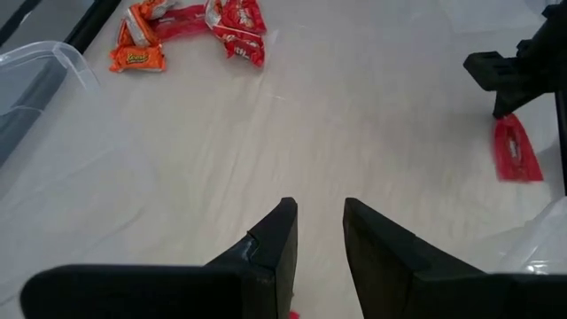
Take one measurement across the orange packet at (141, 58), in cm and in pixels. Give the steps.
Real size: about 7.4 cm
Opposite edges: (112, 58), (164, 58)
Size in pixels = 164 - 112 = 52 px
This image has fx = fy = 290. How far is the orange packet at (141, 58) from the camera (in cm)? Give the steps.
Depth = focal length * real size / size in pixels = 290 * 7.4 / 52 = 41.3 cm
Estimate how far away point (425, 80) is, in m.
0.45
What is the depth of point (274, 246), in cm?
6.8
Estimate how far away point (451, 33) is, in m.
0.49
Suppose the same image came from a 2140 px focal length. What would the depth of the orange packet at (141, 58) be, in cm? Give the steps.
Depth = focal length * real size / size in pixels = 2140 * 7.4 / 52 = 304.5 cm
